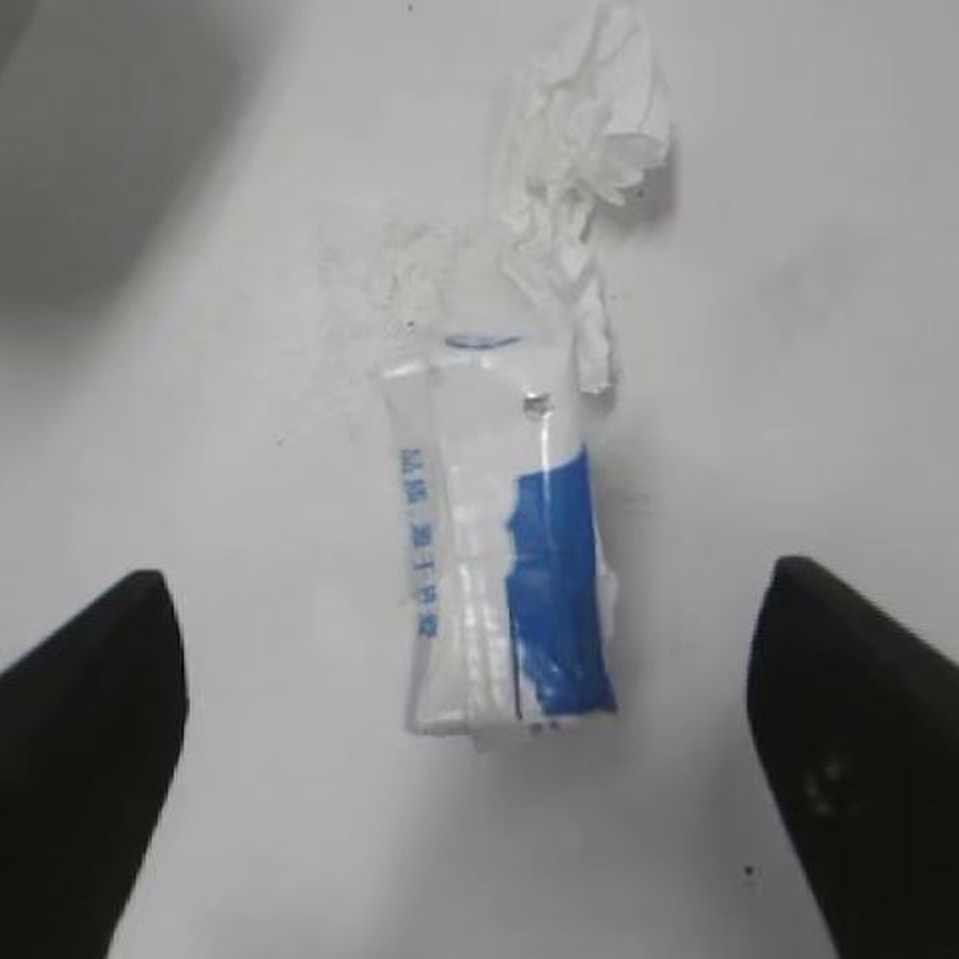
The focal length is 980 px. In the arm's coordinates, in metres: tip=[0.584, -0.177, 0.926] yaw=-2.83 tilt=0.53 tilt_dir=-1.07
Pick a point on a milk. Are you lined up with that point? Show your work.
Milk: at (498, 580)
Going straight down, the gripper lands at: (493, 621)
Error right in the picture ≈ 0.001 m
Error up in the picture ≈ 0.006 m
Picture right, in the arm's axes = (cos(yaw), sin(yaw)) = (cos(-2.83), sin(-2.83)) = (-0.952, -0.307)
Picture up, in the arm's axes = (-sin(yaw), cos(yaw)) = (0.307, -0.952)
Move = error right * picture right + error up * picture up = 0.001 * (-0.952, -0.307) + 0.006 * (0.307, -0.952) = (0.001, -0.006) m
Goal = tip + move = (0.584, -0.177) + (0.001, -0.006) = (0.585, -0.183) m
Length of the move = sqrt(0.001^2 + (-0.006)^2) = 0.006 m
Lined up (within 0.02 m)? 0.006 < 0.02, so yes
